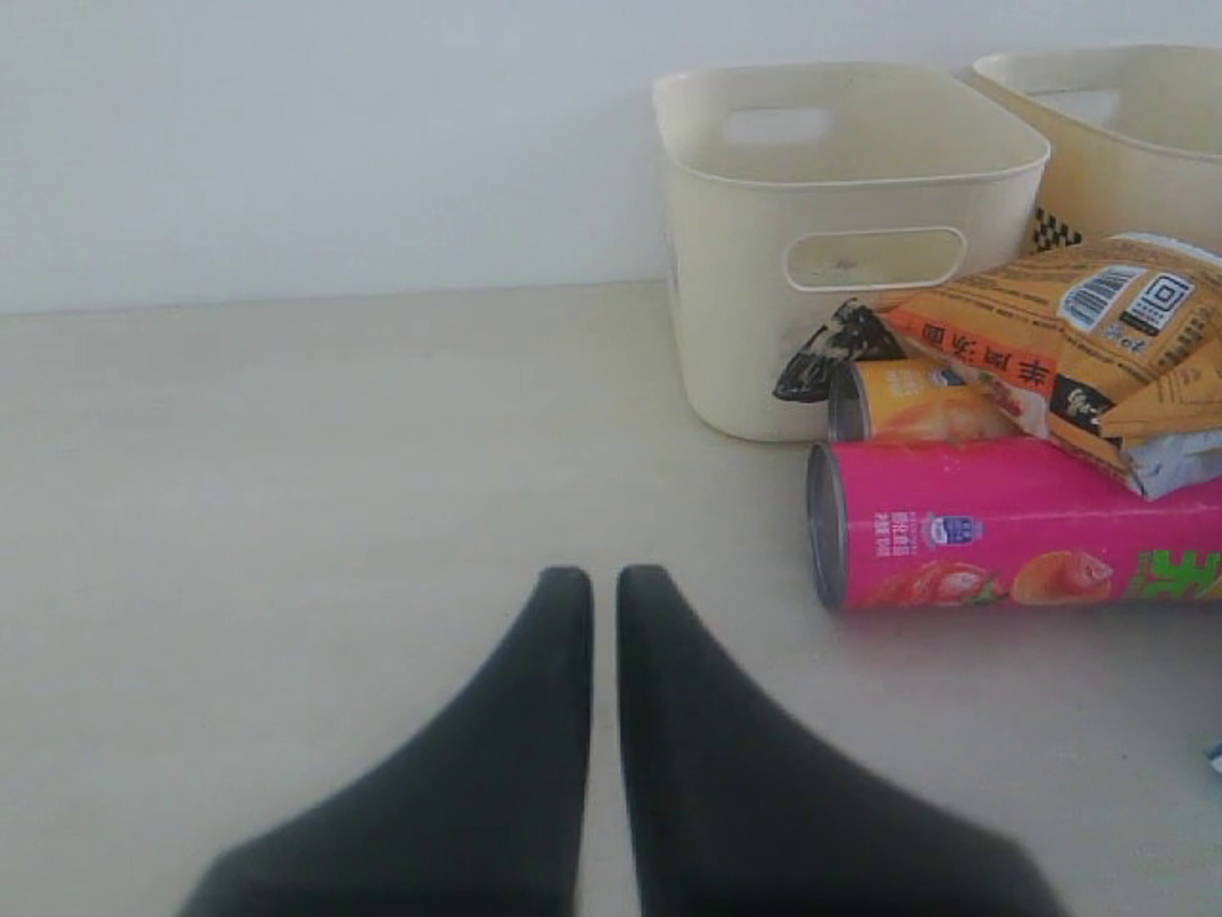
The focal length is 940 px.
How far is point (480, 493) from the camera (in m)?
0.47
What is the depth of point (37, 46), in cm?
58.1
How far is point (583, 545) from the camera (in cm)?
42.8
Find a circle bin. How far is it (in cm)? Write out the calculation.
Position in the image: (833, 190)
Endpoints: (672, 263), (1023, 232)
Size in the image = √((1023 − 672)² + (263 − 232)²) = 352 px
Actual size ≈ 16.2 cm
Distance = focal length × actual size ÷ size in the image = 940 × 16.2 ÷ 352 = 43.3 cm
